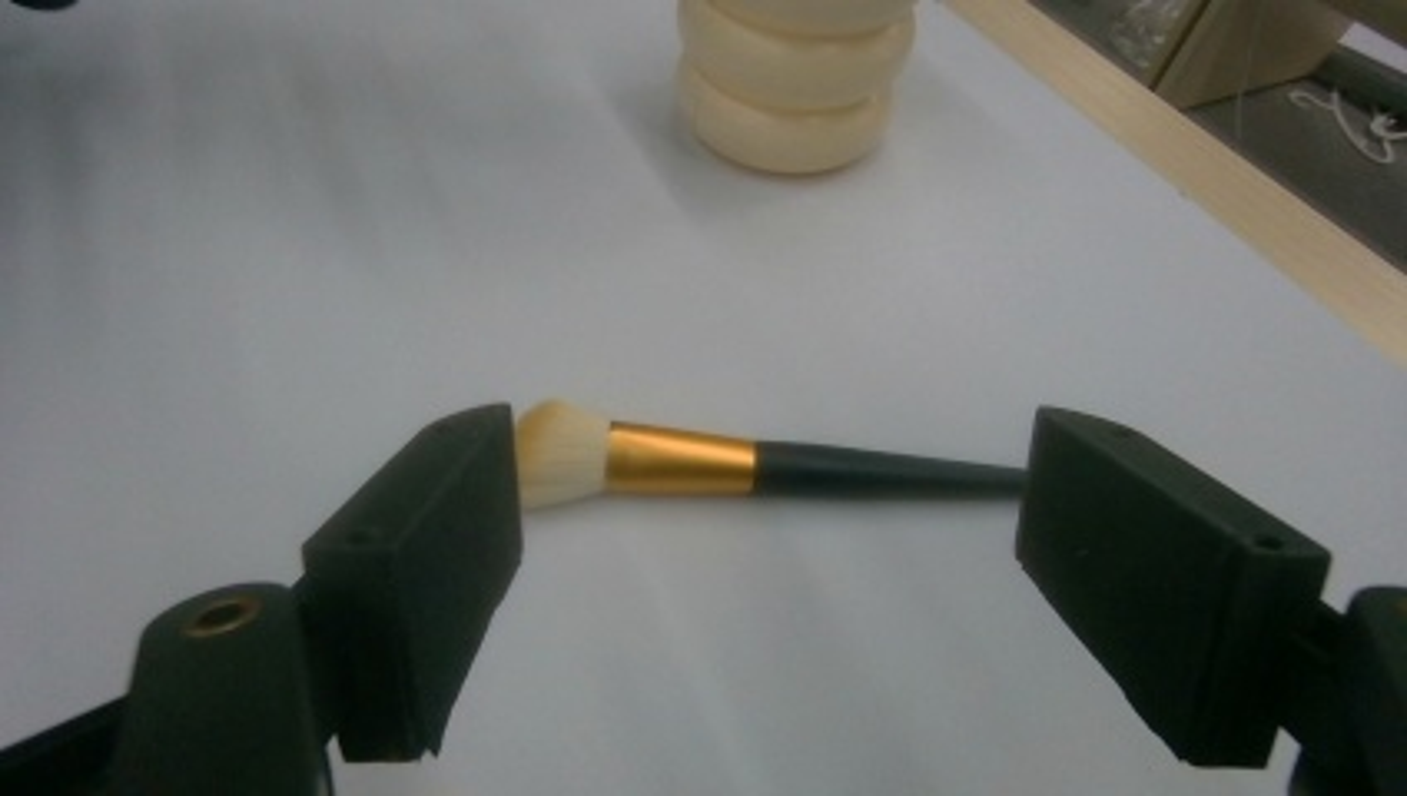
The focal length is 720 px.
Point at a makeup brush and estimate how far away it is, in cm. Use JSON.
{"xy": [589, 456], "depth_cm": 21.8}
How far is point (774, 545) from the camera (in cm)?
22.9
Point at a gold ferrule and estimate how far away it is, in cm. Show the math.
Pixel: (662, 459)
Edge pixels: (608, 457), (754, 457)
Size in pixels = 754 - 608 = 146 px
True size: about 4.6 cm
Depth = focal length * true size / size in pixels = 720 * 4.6 / 146 = 22.7 cm
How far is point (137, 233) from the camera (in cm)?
28.2
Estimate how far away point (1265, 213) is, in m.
0.380
